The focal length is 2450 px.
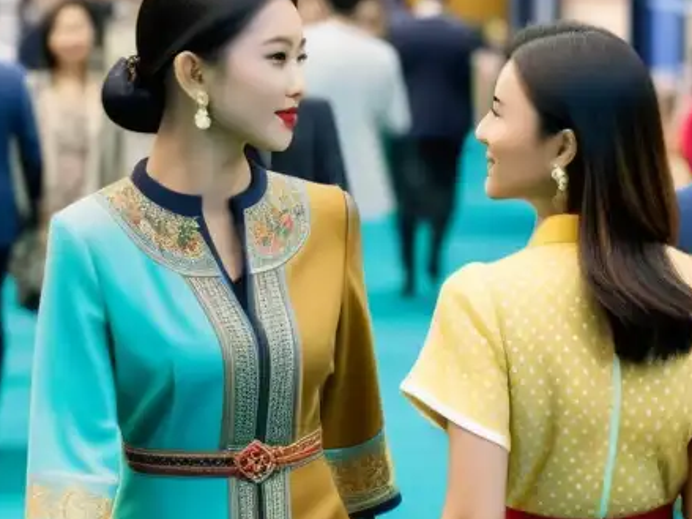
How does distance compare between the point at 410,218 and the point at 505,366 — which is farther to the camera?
the point at 410,218

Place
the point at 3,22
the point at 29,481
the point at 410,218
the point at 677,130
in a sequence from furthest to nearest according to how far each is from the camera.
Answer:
the point at 3,22, the point at 410,218, the point at 677,130, the point at 29,481

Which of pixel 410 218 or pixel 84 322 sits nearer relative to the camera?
pixel 84 322

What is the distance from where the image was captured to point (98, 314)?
285 centimetres

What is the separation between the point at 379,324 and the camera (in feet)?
38.9

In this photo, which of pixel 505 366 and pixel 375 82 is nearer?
pixel 505 366

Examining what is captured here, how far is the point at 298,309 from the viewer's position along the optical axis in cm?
292

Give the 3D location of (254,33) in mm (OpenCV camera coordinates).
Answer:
(-107, -263, 2854)

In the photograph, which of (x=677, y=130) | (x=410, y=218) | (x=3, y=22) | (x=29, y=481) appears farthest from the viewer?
(x=3, y=22)

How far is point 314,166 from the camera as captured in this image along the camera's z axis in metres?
7.34

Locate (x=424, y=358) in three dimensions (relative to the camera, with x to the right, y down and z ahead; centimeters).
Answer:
(9, 12, 288)

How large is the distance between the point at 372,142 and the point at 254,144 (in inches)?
311

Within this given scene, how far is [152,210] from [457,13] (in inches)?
664

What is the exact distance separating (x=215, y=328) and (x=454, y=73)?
32.1 feet

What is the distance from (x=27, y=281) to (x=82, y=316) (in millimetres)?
5597

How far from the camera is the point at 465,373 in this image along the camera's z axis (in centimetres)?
282

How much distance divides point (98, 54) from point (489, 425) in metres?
7.50

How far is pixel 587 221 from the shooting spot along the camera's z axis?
2870mm

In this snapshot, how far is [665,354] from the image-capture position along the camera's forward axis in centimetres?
288

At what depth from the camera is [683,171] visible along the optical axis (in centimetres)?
990

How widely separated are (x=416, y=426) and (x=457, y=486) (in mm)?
6550

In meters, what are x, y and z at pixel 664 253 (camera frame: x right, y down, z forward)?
(0.37, -0.01, 2.90)

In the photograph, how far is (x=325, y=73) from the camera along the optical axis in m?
10.7
